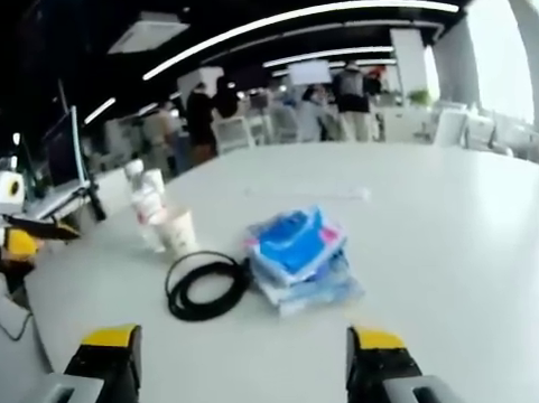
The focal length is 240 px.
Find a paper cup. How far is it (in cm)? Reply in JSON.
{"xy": [174, 226], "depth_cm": 36.0}
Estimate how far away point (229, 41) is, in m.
3.611
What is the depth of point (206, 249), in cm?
41.8
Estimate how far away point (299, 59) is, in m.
3.689
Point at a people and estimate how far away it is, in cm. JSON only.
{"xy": [353, 103], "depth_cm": 212.5}
